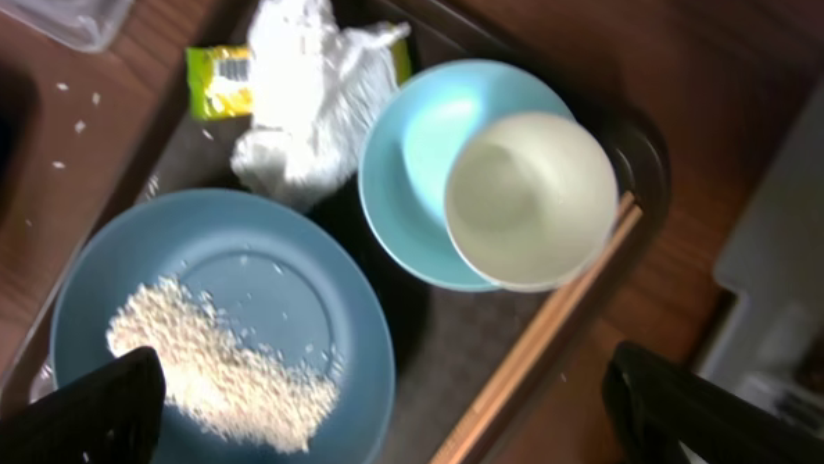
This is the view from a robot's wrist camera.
### Ignoring left-right and up-down, how far ahead of the fingers along the tool axis is the white tissue paper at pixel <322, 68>? Tell me briefly.
Looks like 174 millimeters.

### how much further forward from the jaw tips to the brown serving tray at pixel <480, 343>
Tell me briefly.
I'd say 161 millimeters.

### how far left right up down to get on the small light-blue bowl at pixel <470, 90>
Tell me briefly.
50 millimeters right and 33 millimeters up should do it.

